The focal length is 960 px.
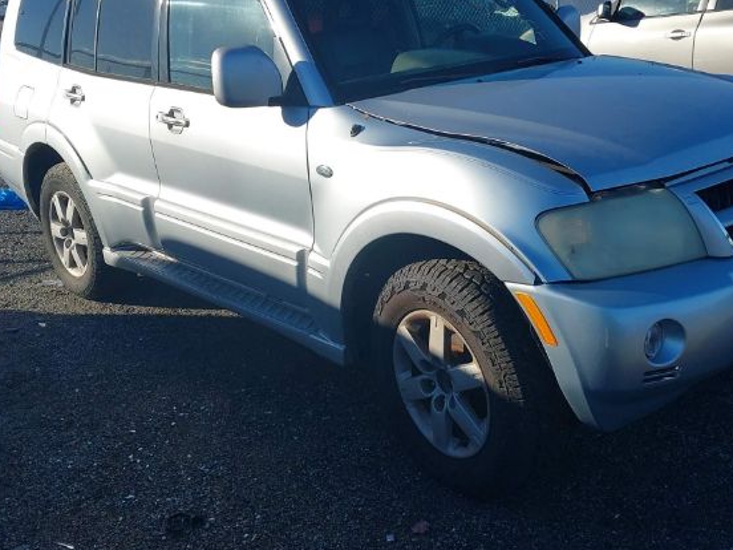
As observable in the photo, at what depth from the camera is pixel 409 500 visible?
3.43m

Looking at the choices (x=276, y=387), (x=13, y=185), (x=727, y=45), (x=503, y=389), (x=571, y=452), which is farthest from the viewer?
(x=727, y=45)

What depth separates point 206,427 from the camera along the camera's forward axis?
409 centimetres

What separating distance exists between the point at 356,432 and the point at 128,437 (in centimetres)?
96

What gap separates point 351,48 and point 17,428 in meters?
2.17

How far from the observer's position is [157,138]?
4.43 meters

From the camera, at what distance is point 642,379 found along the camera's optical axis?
2.83m

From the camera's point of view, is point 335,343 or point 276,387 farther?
point 276,387

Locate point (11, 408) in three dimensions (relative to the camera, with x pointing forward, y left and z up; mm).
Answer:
(4427, 1611, -603)

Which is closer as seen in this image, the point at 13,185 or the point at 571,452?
the point at 571,452

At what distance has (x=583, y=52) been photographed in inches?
175

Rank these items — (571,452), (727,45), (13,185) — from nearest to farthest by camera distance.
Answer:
(571,452) → (13,185) → (727,45)

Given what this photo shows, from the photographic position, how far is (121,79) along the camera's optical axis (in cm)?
471

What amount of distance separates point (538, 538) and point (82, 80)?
3.34 meters

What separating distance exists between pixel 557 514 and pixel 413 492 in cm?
52

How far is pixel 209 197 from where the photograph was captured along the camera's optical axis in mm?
4210

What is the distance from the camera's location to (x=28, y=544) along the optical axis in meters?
3.36

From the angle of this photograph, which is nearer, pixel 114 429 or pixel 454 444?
pixel 454 444

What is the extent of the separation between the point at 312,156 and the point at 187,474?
1.30 meters

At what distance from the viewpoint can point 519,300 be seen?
9.53ft

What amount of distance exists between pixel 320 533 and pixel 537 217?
1294mm

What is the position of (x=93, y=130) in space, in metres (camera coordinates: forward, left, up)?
(4.91, 1.40, 0.74)

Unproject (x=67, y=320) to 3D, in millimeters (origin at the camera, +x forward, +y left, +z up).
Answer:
(5487, 1694, -257)
